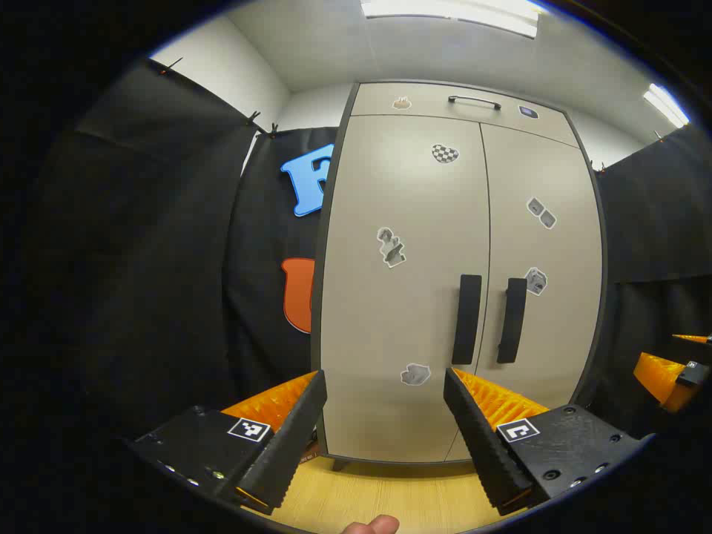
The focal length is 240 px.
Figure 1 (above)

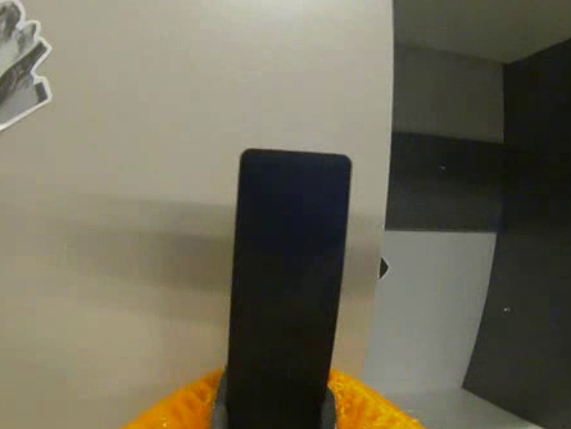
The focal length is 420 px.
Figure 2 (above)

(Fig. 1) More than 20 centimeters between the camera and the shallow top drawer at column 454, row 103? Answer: Yes.
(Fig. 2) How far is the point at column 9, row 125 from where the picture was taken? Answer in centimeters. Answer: 12.6 centimeters.
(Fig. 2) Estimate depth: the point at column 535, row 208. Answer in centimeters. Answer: 37.8 centimeters.
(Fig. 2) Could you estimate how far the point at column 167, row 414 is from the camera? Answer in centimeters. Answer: 10.7 centimeters.
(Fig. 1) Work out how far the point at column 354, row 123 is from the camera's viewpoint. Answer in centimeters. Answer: 36.5 centimeters.
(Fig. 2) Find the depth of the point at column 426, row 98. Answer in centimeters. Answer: 43.2 centimeters.
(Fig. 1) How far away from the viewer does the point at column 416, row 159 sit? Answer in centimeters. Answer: 34.0 centimeters.
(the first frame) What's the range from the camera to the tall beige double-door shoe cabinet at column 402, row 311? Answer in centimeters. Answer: 32.8 centimeters.
